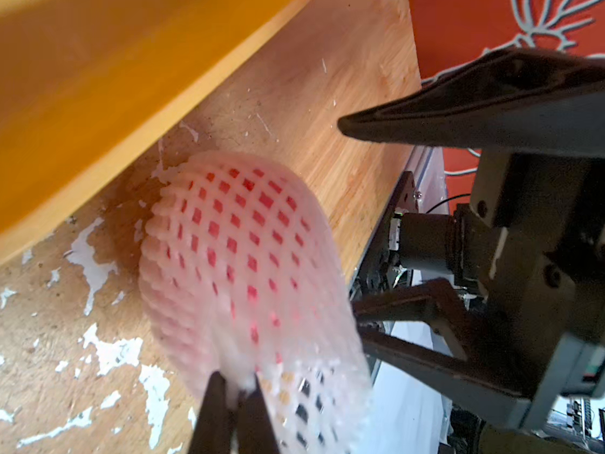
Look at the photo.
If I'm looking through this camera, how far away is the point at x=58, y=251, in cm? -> 12.6 cm.
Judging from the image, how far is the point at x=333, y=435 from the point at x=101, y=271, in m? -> 0.104 m.
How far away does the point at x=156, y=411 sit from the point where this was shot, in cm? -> 17.5 cm.
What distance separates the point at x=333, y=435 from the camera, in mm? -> 125 mm.
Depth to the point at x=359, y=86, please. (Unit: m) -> 0.373 m.
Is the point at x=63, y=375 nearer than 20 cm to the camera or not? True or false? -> True.
